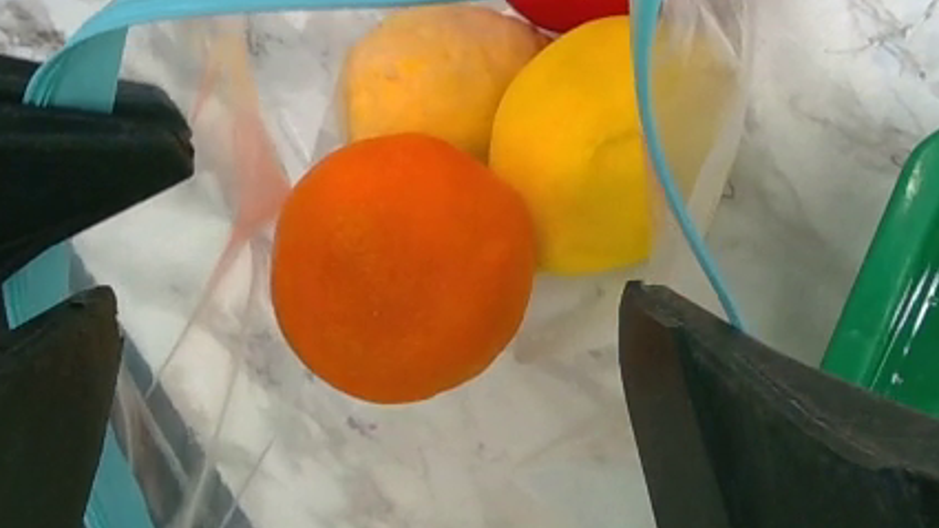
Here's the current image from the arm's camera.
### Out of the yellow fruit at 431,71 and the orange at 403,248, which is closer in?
The orange

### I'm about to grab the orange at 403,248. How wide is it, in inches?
2.8 inches

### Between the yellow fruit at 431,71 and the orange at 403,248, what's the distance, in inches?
3.1 inches

